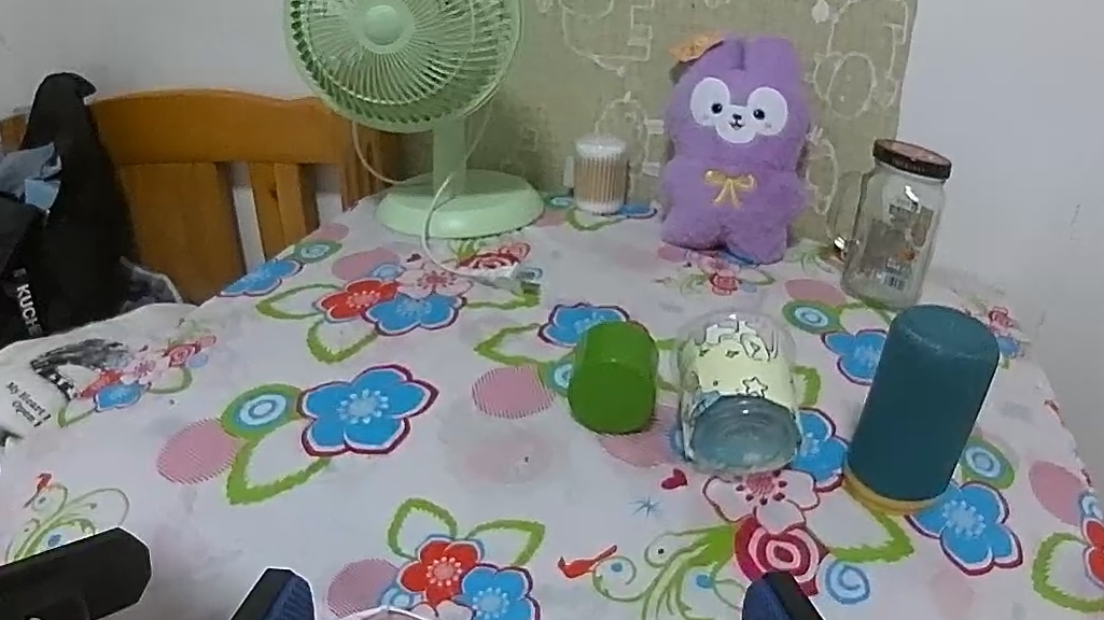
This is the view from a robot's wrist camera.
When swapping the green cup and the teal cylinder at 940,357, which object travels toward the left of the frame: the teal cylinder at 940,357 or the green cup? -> the teal cylinder
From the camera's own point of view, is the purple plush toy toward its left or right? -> right
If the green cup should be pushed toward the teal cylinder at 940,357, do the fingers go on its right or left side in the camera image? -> left
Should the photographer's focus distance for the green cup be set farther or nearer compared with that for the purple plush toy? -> nearer
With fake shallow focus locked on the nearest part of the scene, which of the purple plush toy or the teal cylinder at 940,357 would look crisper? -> the teal cylinder
